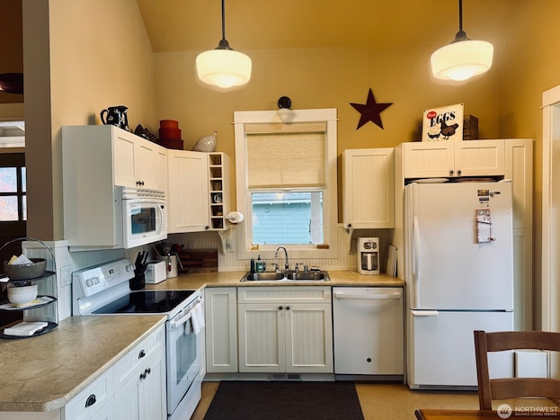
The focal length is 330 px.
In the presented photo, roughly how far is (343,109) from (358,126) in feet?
0.76

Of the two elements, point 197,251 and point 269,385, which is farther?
point 197,251

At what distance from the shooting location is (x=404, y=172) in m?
2.88

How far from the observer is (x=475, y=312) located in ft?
8.74

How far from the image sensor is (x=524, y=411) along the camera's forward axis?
1292 millimetres

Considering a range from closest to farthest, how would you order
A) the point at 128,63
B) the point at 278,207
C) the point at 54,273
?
the point at 54,273, the point at 128,63, the point at 278,207

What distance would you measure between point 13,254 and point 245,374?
96.5 inches

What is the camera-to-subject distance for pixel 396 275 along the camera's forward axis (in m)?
3.08

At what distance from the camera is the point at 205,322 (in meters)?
2.97

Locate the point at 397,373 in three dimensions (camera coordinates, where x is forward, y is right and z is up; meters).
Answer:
(2.88, 1.02, -1.42)

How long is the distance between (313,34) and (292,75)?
43 cm

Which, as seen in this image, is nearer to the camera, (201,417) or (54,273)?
(54,273)

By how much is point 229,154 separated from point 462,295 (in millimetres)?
2523

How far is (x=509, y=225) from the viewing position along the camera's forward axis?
262cm

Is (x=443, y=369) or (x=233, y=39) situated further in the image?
(x=233, y=39)

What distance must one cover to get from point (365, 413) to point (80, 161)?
105 inches

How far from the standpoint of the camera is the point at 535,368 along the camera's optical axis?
2.65 metres

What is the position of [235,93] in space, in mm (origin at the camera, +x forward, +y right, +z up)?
(3523, -473, 1229)

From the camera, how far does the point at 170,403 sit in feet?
6.85

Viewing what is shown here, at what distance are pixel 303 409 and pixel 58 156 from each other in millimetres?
2472

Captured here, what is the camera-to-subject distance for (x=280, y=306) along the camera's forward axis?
2.94 metres

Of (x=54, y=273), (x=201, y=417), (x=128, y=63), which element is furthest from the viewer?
(x=128, y=63)

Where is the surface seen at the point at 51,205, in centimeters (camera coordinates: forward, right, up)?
(203, -138, 3)
